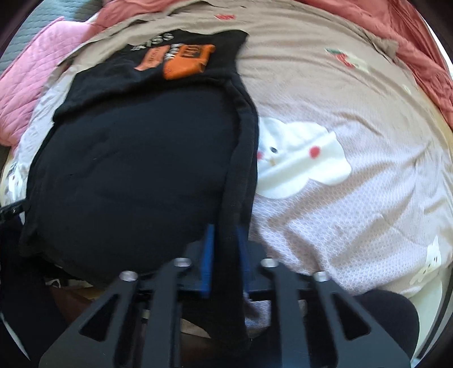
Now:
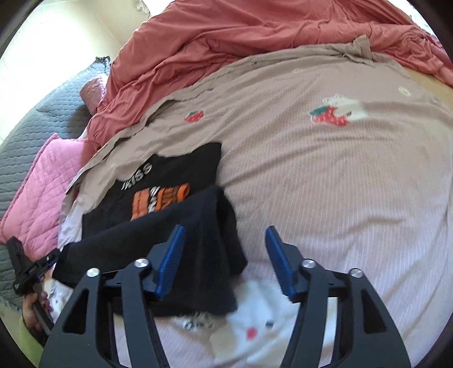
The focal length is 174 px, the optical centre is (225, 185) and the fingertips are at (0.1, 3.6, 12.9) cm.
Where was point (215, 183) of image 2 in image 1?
[238, 52]
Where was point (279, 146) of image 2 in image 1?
[297, 53]
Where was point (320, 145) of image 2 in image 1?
[329, 66]
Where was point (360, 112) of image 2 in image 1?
[365, 69]
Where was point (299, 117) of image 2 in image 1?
[317, 47]
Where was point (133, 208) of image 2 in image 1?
[145, 59]
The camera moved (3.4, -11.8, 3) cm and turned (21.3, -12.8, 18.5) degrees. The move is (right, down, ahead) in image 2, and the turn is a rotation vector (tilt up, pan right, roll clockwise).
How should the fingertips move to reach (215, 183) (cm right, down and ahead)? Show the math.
Same point in image 1: (238, 52)
Lens distortion: too large to triangulate
Estimated depth ≈ 23.6 cm
Right of the camera = (x − centre x) × depth ÷ focal length = (215 − 225) × 23.6 ÷ 174 = -1.4 cm
Down from the camera = (y − centre y) × depth ÷ focal length = (183 − 185) × 23.6 ÷ 174 = -0.3 cm
Offset = (right, down, depth) − fingertips = (-1.4, -0.3, 23.6) − (0.1, 3.6, 12.9) = (-1.5, -3.9, 10.7) cm
If I closed now, would that point be between the fingertips? no
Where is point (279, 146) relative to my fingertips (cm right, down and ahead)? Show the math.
Same point in image 1: (297, 53)
Lens distortion: too large to triangulate
Estimated depth ≈ 23.0 cm
Right of the camera ≈ 7.5 cm
Down from the camera ≈ -5.6 cm
Offset = (right, down, depth) − fingertips = (7.5, -5.6, 23.0) − (0.1, 3.6, 12.9) = (7.4, -9.2, 10.1) cm
If I closed now, would that point be between the fingertips? no
